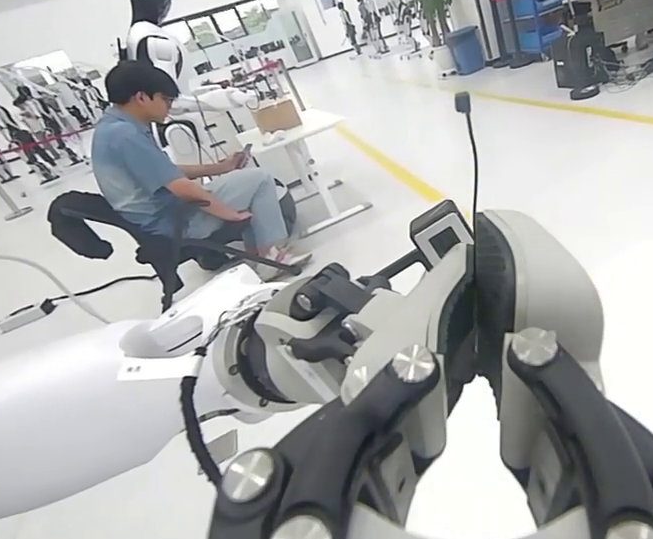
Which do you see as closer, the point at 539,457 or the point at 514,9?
the point at 539,457

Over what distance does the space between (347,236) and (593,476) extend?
2.737m

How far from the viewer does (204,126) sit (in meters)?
2.903

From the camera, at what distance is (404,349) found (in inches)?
3.52

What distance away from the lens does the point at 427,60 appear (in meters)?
6.217

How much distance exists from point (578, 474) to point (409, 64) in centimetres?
715.7

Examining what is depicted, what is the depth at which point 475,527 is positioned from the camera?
40.5 cm

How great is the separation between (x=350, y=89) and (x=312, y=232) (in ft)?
13.698

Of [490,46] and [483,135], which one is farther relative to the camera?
[490,46]

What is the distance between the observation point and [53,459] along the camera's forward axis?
0.327 meters

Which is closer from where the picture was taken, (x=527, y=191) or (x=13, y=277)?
(x=527, y=191)

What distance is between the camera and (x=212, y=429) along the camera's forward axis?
6.155ft

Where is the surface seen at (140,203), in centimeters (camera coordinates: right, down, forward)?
(-74.9, -30.1, 228.8)

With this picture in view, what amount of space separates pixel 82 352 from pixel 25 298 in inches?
151.15

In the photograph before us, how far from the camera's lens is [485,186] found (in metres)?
2.633

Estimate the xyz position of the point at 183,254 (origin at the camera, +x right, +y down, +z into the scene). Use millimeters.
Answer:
(-646, -86, 2541)

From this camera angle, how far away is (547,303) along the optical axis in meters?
0.087
